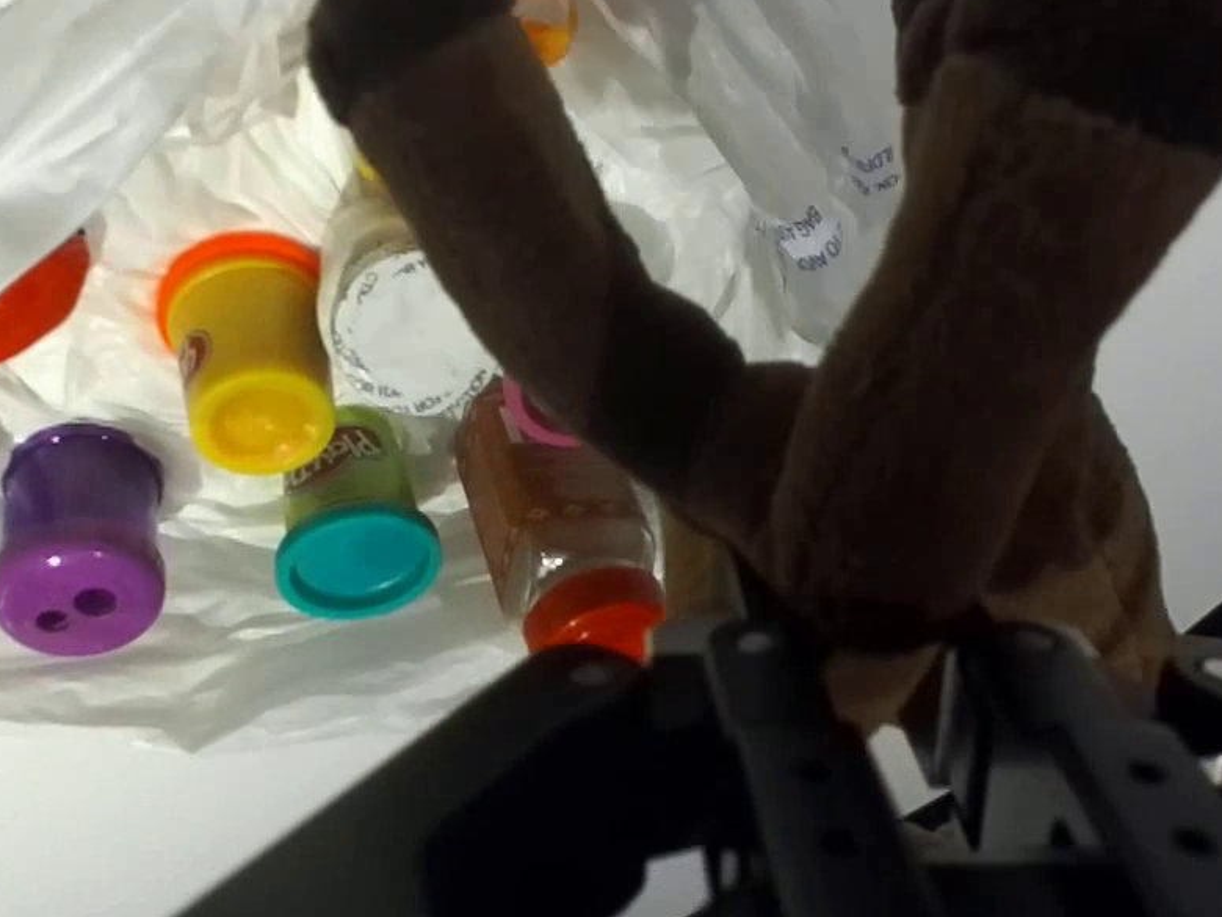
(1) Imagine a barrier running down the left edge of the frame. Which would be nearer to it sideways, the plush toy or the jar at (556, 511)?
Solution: The jar.
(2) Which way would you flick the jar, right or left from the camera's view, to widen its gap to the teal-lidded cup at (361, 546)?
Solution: Right.
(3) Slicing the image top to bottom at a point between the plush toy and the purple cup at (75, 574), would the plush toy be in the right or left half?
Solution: Right.
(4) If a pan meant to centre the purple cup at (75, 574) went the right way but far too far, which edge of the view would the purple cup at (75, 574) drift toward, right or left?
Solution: Right.
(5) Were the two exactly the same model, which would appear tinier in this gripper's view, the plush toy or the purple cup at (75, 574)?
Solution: The purple cup.
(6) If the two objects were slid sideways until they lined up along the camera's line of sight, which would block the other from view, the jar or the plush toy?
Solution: The plush toy.
